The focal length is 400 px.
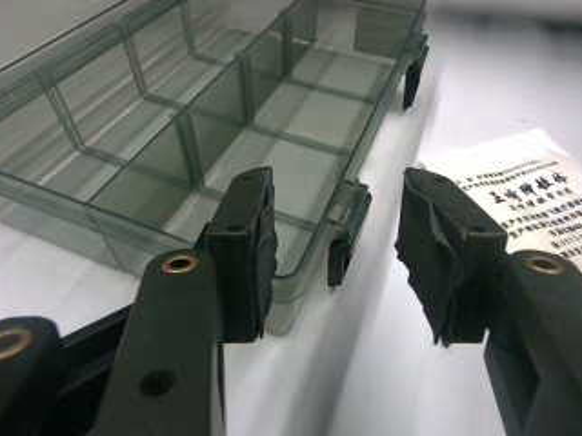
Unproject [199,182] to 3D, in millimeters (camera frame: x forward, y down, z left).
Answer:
(173, -15, 39)

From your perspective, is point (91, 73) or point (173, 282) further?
point (91, 73)

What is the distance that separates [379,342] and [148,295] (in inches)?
3.45

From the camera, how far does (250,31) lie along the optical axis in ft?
0.882

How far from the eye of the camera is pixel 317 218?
0.164 m

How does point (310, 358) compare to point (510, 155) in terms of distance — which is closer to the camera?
point (310, 358)

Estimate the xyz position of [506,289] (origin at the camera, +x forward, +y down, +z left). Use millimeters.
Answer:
(72, 14, -41)

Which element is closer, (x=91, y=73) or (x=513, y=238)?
(x=513, y=238)

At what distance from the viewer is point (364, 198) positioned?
0.135 metres

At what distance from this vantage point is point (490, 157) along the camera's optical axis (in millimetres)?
191

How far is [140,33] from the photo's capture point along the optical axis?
20.3 centimetres

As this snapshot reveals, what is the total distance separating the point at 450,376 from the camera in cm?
12.3

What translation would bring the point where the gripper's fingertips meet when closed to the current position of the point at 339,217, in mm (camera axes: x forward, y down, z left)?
(7, -2, 1)

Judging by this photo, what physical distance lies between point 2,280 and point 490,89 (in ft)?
0.855

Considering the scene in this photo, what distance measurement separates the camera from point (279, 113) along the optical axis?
8.27 inches

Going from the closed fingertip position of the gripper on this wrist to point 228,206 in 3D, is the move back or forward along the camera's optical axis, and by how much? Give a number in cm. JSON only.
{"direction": "back", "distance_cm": 2.4}

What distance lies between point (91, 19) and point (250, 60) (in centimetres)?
16.0

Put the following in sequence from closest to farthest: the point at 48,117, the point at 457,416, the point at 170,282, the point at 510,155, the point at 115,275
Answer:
1. the point at 170,282
2. the point at 457,416
3. the point at 115,275
4. the point at 48,117
5. the point at 510,155

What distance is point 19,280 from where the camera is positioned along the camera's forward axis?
145 mm

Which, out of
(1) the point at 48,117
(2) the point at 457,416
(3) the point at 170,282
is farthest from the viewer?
(1) the point at 48,117

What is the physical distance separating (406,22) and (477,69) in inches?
2.46

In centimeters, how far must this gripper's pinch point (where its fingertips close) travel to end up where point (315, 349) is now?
4.5

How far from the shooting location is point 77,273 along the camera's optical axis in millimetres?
147

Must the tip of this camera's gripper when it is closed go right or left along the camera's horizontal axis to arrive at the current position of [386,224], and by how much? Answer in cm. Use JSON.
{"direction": "right", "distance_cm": 2.4}

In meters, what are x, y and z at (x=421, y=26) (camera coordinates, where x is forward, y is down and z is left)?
(0.204, -0.101, -0.069)

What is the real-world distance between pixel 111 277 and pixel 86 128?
0.083 meters

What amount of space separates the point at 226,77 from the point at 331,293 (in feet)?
0.335
